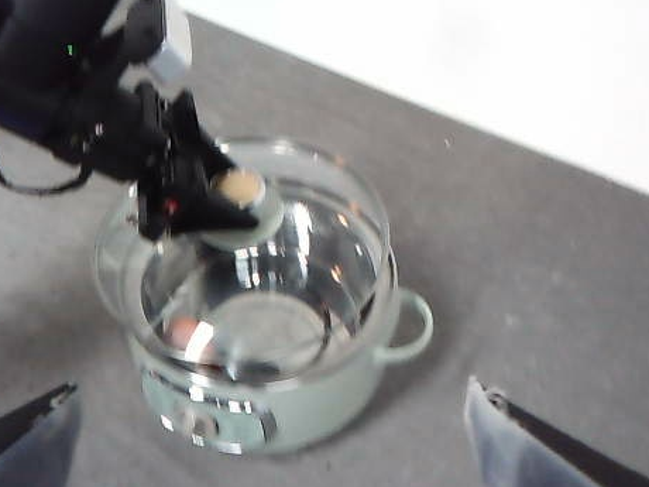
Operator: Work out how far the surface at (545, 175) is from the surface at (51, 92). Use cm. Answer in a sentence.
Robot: The vector from the surface at (545, 175) to the surface at (51, 92) has a length of 62.2 centimeters.
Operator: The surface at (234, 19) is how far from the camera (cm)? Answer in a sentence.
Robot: The depth of the surface at (234, 19) is 101.5 centimeters.
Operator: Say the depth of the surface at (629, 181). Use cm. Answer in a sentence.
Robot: The surface at (629, 181) has a depth from the camera of 82.1 centimeters.
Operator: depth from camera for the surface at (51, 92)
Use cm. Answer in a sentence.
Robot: The surface at (51, 92) lies at roughly 39.9 centimeters from the camera.
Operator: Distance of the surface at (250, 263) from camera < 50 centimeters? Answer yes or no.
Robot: no
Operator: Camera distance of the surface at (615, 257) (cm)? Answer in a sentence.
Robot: The distance between the lens and the surface at (615, 257) is 74.4 centimeters.
